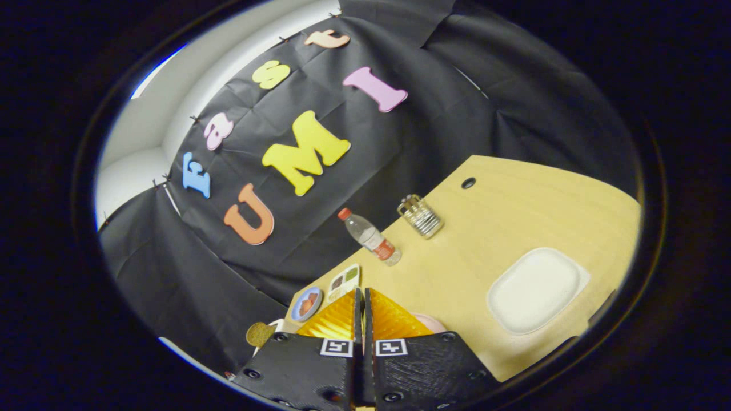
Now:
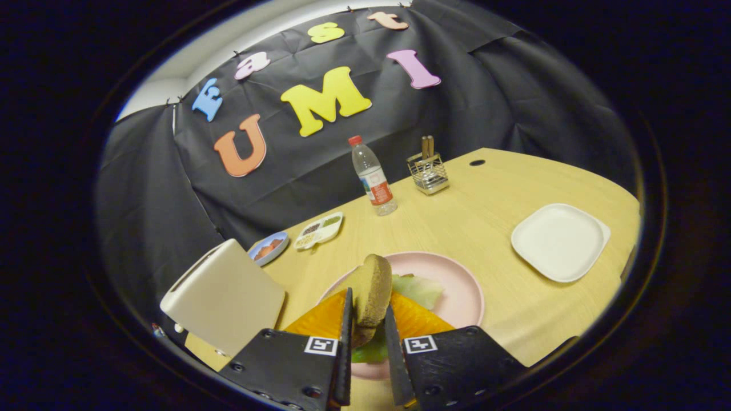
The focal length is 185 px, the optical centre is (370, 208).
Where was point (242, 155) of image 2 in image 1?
[253, 225]
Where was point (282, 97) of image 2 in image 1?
[263, 161]
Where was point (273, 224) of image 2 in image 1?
[304, 275]
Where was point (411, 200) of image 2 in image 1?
[413, 246]
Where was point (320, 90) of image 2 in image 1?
[295, 145]
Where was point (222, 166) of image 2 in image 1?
[240, 238]
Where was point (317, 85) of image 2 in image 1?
[291, 140]
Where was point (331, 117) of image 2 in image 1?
[318, 170]
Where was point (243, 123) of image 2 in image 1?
[240, 195]
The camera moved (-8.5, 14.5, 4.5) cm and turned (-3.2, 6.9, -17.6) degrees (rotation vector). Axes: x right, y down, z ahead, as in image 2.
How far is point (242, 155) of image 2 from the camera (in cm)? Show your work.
Match in image 1: (253, 225)
Lens distortion: too large to triangulate
Depth by eye ≈ 72.5 cm
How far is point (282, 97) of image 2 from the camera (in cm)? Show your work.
Match in image 1: (263, 161)
Lens distortion: too large to triangulate
Depth by eye ≈ 65.2 cm
